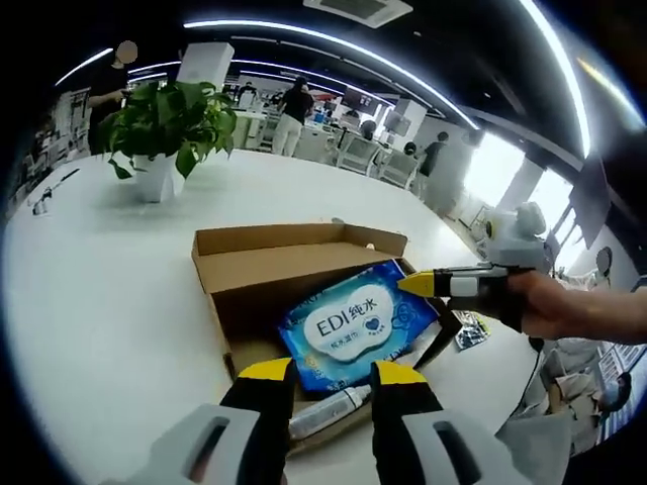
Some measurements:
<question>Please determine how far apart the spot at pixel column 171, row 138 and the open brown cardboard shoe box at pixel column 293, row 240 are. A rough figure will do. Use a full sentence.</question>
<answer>The open brown cardboard shoe box at pixel column 293, row 240 lies at a distance from the spot at pixel column 171, row 138 of about 334 millimeters.</answer>
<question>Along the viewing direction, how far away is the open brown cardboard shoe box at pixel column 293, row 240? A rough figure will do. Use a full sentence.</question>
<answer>The open brown cardboard shoe box at pixel column 293, row 240 has a depth from the camera of 380 millimeters.</answer>
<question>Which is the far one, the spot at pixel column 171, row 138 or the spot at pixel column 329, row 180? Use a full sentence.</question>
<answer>Of the spot at pixel column 171, row 138 and the spot at pixel column 329, row 180, the camera is farther from the spot at pixel column 329, row 180.</answer>
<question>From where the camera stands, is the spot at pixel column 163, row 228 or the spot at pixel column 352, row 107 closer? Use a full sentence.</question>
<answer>Measured from the camera, the closer of the spot at pixel column 163, row 228 and the spot at pixel column 352, row 107 is the spot at pixel column 163, row 228.</answer>
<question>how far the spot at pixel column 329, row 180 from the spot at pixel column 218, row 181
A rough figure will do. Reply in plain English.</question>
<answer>Straight-line distance, the spot at pixel column 329, row 180 to the spot at pixel column 218, row 181: 433 millimeters.</answer>
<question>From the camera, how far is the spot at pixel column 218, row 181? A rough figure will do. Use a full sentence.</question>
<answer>The depth at the spot at pixel column 218, row 181 is 525 millimeters.</answer>
